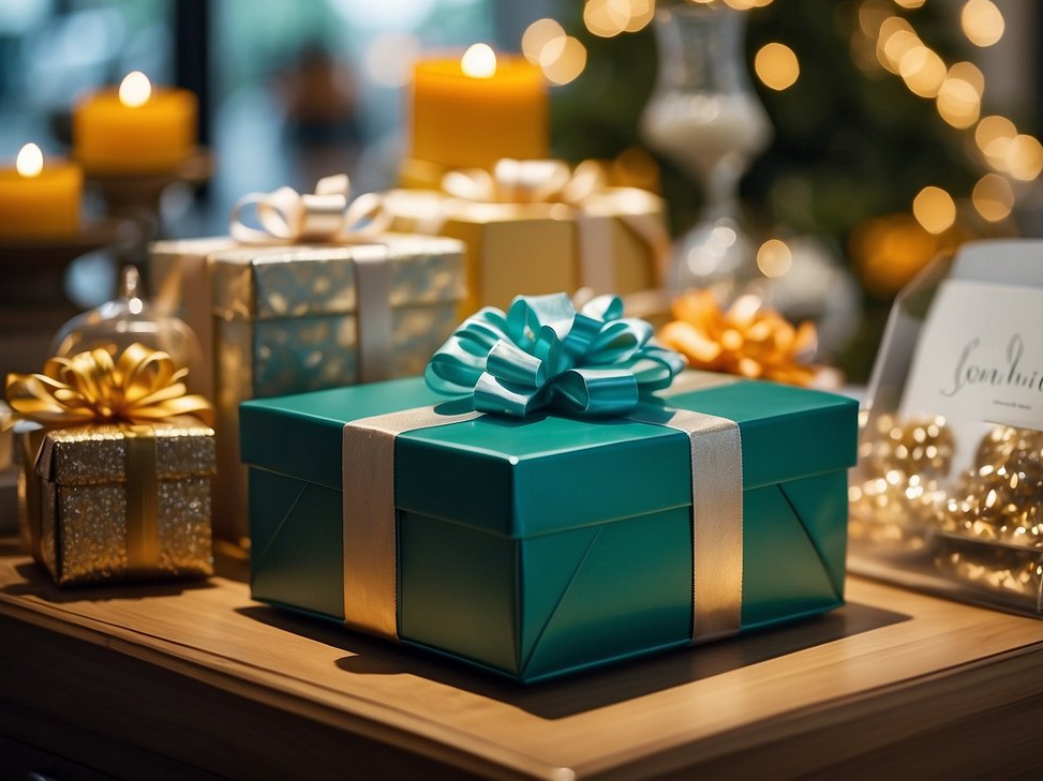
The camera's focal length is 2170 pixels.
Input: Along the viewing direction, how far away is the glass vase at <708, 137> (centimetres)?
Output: Depth: 163.5 centimetres.
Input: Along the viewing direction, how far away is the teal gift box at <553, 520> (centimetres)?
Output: Depth: 101.7 centimetres.
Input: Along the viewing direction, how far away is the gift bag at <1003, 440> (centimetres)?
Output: Depth: 116.2 centimetres.
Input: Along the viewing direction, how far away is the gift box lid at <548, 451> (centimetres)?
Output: Depth: 101.8 centimetres.
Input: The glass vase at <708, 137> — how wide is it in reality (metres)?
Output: About 0.092 metres.
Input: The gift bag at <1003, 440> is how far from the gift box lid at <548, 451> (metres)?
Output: ~0.280 metres
